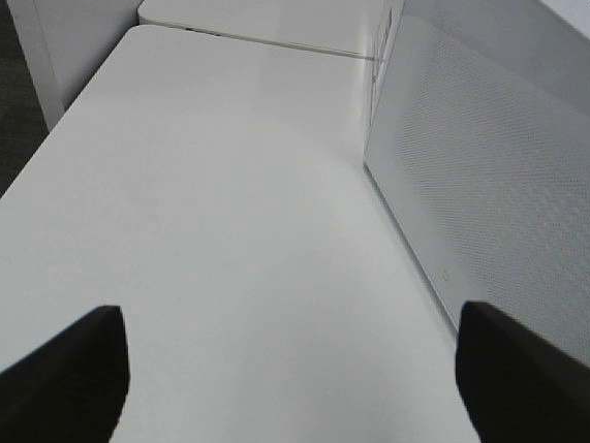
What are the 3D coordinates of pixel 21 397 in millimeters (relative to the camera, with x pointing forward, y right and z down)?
(80, -42, 27)

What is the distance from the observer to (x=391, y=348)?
0.409 m

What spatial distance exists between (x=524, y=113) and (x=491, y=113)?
0.031 m

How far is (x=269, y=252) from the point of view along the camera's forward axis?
46.2cm

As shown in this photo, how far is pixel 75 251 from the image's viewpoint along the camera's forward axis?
44.6cm

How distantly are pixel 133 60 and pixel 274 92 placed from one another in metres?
0.185

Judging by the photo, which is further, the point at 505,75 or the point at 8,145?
the point at 8,145

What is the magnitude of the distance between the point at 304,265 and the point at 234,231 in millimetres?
74

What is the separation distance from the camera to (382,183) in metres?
0.518

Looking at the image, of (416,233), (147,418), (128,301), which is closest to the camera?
(147,418)

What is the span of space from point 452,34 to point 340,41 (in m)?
0.369

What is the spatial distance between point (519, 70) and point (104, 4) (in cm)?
52.5

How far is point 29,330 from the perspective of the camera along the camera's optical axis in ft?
1.294

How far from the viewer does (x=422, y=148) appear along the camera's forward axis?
1.406 feet

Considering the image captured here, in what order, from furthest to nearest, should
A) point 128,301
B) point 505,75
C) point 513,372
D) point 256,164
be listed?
point 256,164 > point 128,301 > point 505,75 > point 513,372

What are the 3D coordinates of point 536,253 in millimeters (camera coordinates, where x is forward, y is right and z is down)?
(312, 147, 19)

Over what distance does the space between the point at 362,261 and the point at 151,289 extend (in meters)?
0.185

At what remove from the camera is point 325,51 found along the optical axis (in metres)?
0.694

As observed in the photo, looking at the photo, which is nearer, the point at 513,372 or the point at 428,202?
the point at 513,372

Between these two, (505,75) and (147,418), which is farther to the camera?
(147,418)

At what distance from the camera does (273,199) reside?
505 mm

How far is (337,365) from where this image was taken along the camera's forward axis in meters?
0.397

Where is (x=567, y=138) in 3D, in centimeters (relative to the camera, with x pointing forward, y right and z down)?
(27.3, 14.5, -4.4)
